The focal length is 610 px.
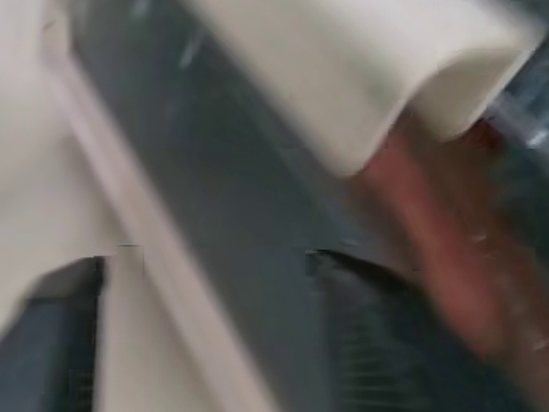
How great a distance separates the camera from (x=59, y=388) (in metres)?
0.06

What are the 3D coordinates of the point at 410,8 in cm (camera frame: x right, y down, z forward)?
(1.9, -2.8, 8.9)

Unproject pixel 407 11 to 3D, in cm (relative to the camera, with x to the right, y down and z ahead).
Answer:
(1.8, -2.7, 8.8)

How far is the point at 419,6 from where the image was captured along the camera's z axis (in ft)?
0.29

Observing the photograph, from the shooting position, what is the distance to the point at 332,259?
0.318 ft

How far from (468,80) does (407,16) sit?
1.3 centimetres

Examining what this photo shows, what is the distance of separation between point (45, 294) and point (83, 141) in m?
0.17

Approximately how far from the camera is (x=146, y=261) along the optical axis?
0.21m

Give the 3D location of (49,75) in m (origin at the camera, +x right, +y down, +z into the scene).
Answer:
(-0.096, -0.056, 0.249)

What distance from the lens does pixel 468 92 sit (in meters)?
0.09

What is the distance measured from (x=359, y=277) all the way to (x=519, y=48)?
38 mm

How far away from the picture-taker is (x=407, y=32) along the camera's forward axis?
0.09m

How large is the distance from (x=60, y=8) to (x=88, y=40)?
0.062 feet

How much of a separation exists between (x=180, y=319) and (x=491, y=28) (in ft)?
0.45

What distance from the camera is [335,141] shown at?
9.8cm

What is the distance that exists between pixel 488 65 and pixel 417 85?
0.45 inches

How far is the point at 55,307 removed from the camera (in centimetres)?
7.4

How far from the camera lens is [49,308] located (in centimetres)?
7.3
